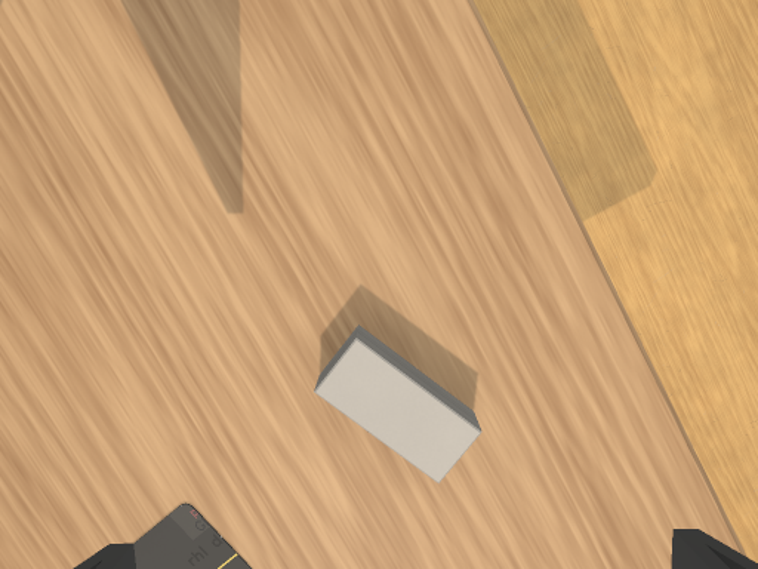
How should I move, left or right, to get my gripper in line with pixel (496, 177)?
right
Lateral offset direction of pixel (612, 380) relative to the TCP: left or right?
right
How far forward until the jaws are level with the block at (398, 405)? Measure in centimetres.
7.3
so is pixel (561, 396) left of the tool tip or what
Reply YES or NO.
NO
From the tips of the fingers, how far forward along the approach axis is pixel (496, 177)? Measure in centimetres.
9.2
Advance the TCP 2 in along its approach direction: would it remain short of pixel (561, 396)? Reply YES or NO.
YES
